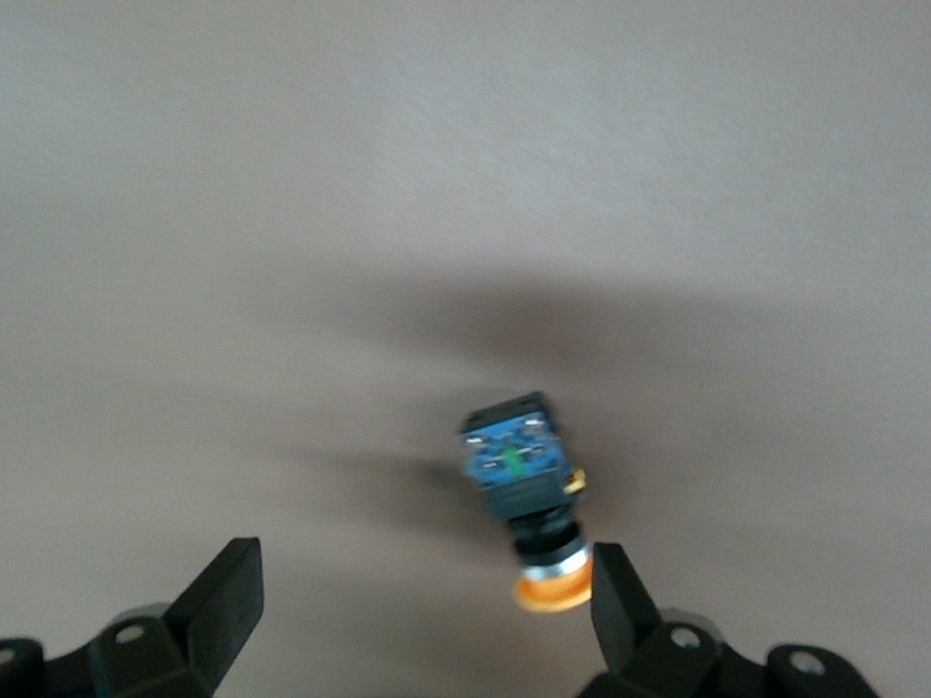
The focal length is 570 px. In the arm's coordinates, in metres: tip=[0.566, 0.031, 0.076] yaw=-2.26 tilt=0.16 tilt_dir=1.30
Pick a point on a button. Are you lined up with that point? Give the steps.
Button: at (521, 487)
Going straight down, the gripper lands at: (468, 457)
Offset right in the picture ≈ 0.023 m
Offset up in the picture ≈ -0.002 m
Picture right, in the arm's axes = (cos(yaw), sin(yaw)) = (cos(-2.26), sin(-2.26)) = (-0.636, -0.772)
Picture up, in the arm's axes = (-sin(yaw), cos(yaw)) = (0.772, -0.636)
Move = offset right × picture right + offset up × picture up = 0.023 × (-0.636, -0.772) + (-0.002) × (0.772, -0.636) = (-0.016, -0.016) m
Target = tip + move = (0.566, 0.031) + (-0.016, -0.016) = (0.550, 0.015) m
Distance to move = √((-0.016)² + (-0.016)²) = 0.023 m
Lined up (within 0.02 m)? 0.023 ≥ 0.02, so no
